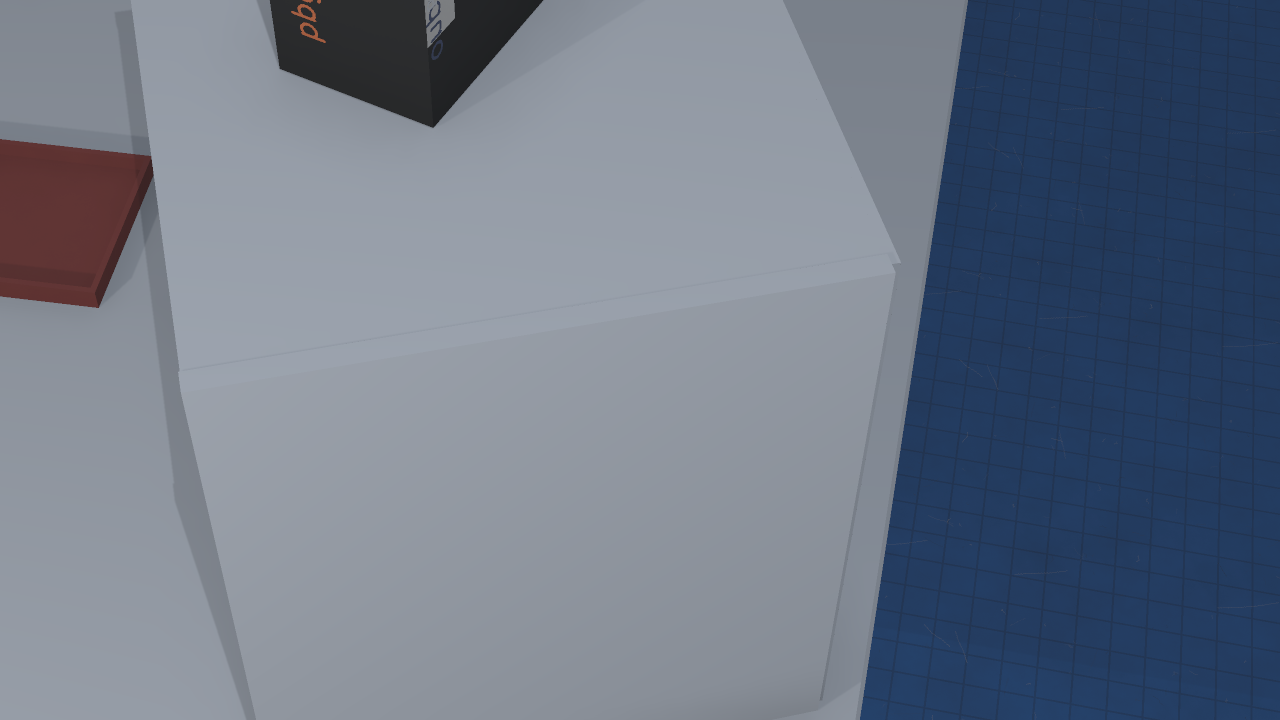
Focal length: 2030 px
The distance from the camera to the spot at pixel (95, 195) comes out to 109.1 cm.
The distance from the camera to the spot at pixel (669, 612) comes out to 80.8 cm.
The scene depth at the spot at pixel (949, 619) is 172.2 cm.
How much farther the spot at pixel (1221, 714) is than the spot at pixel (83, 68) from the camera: 50.7 cm.
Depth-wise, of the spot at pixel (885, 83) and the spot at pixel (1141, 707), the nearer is the spot at pixel (885, 83).
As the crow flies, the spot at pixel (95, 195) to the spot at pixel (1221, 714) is 103.6 cm.
